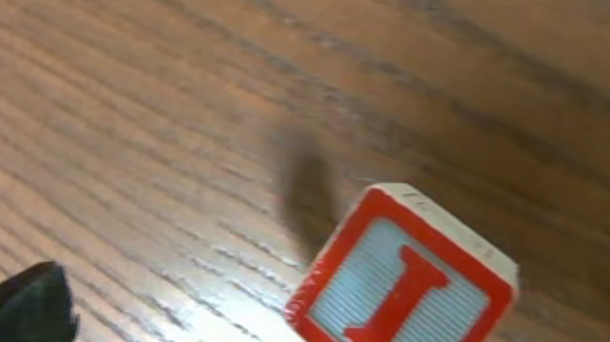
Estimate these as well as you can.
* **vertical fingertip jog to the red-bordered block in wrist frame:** up by 0.4 centimeters
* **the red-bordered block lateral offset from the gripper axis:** right by 1.1 centimeters
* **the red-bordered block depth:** 9.1 centimeters
